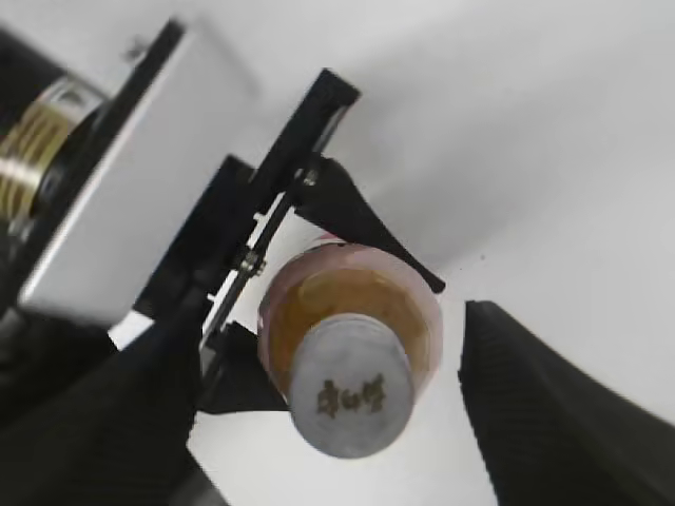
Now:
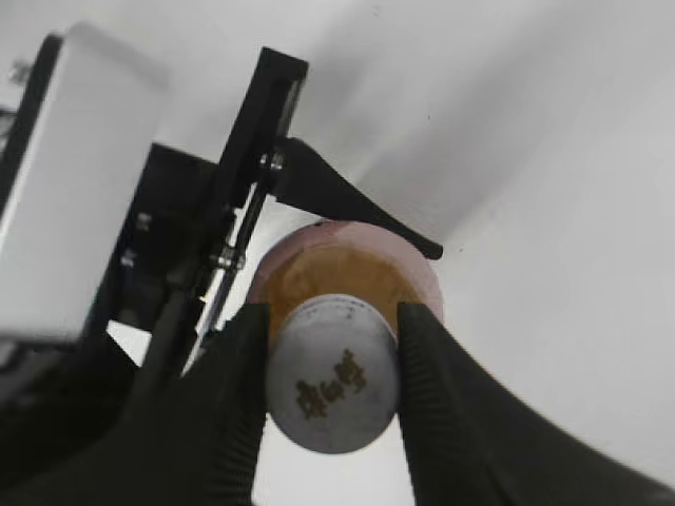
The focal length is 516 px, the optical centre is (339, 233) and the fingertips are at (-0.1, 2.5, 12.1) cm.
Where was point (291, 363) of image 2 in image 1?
[319, 371]
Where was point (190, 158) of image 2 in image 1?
[237, 162]
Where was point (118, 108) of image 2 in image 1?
[212, 107]
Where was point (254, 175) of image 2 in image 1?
[284, 185]
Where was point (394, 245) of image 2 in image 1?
[407, 275]
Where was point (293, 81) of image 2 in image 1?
[341, 105]
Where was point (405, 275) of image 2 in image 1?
[416, 305]
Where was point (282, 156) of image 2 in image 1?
[316, 173]
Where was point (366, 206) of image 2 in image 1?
[383, 234]
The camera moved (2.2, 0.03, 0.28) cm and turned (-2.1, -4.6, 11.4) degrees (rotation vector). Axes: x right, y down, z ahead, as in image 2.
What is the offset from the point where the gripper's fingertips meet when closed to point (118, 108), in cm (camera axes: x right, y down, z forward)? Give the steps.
Match in image 1: (212, 107)
Lens distortion: small
With the camera's turn undone = (212, 107) rotated by (2.1, 4.6, -11.4) degrees = (230, 113)
Parallax in x = 230 - 118 = 112 px
Pixels from centre = 230 - 339 = -109 px
Depth = (focal length * move right - pixels from centre * move ahead) / parallax = (516 * 2.2 - (-109) * 0.28) / 112 = (1135.2 - (-30.52)) / 112 = 1165.72 / 112 = 10.4 cm
Right of the camera = (x - centre x) * depth / focal length = (118 - 339) * 10.4 / 516 = -4.5 cm
Down from the camera = (y - centre y) * depth / focal length = (108 - 233) * 10.4 / 516 = -2.5 cm
Offset = (right, down, depth) - fingertips = (-4.5, -2.5, 10.4) - (-0.1, 2.5, 12.1) = (-4.4, -5.0, -1.7) cm
Would closing now pinch that exact spot? no
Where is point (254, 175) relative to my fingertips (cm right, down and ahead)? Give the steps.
Match in image 1: (284, 185)
Lens distortion: small
With the camera's turn undone = (284, 185) rotated by (2.1, 4.6, -11.4) degrees = (315, 174)
Parallax in x = 315 - 254 = 61 px
Pixels from centre = 315 - 339 = -24 px
Depth = (focal length * move right - pixels from centre * move ahead) / parallax = (516 * 2.2 - (-24) * 0.28) / 61 = (1135.2 - (-6.72)) / 61 = 1141.92 / 61 = 18.7 cm
Right of the camera = (x - centre x) * depth / focal length = (254 - 339) * 18.7 / 516 = -3.1 cm
Down from the camera = (y - centre y) * depth / focal length = (175 - 233) * 18.7 / 516 = -2.1 cm
Offset = (right, down, depth) - fingertips = (-3.1, -2.1, 18.7) - (-0.1, 2.5, 12.1) = (-3.0, -4.6, 6.6) cm
Would closing now pinch that exact spot? no
